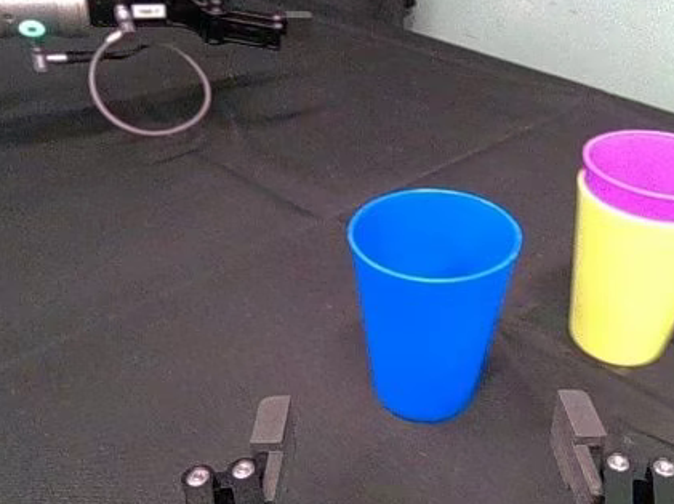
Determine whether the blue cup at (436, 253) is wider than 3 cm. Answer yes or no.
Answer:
yes
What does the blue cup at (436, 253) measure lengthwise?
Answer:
approx. 9.2 cm
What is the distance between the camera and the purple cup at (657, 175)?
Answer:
approx. 28.6 cm
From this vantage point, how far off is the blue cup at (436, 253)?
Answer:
approx. 27.2 cm
